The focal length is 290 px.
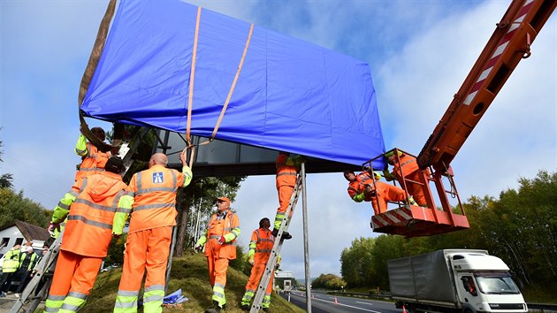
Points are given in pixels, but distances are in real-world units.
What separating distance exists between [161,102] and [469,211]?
46597 mm

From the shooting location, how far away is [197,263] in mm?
11766

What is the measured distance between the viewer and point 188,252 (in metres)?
18.7

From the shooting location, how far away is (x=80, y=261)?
3.68 metres

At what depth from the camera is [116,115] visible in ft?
14.5

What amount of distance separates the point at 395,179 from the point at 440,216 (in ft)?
4.32

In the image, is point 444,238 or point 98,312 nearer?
point 98,312

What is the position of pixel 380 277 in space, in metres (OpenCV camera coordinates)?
(21.07, 24.90, 60.47)

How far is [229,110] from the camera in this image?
507 cm

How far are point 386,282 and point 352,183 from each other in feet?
192

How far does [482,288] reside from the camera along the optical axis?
9.55 meters

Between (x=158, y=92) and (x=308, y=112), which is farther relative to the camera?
(x=308, y=112)

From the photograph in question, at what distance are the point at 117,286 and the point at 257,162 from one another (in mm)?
5351

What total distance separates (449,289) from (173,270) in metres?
9.70

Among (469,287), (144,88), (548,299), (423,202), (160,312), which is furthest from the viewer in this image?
(548,299)

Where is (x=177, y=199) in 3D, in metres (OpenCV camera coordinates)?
(-2.62, 1.11, 7.59)

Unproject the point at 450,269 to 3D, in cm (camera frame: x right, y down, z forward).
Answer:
(624, 409, 1063)

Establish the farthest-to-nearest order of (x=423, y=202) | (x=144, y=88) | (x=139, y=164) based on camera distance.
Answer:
1. (x=139, y=164)
2. (x=423, y=202)
3. (x=144, y=88)

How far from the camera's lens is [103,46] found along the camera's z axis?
15.5ft

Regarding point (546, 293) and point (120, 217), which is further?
point (546, 293)

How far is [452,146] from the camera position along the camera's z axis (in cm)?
556

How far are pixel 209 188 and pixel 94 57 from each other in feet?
33.7

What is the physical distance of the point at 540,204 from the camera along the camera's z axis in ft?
102
